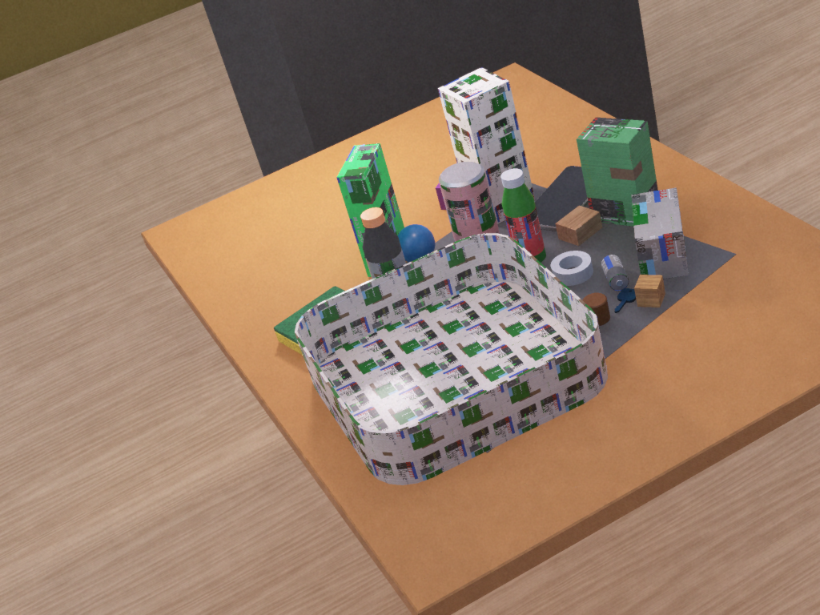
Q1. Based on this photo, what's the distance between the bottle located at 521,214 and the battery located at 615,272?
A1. 15 centimeters

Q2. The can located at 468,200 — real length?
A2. 10 centimeters

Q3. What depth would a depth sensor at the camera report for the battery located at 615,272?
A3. 172 centimeters

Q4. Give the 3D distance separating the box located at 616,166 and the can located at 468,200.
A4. 21 centimeters

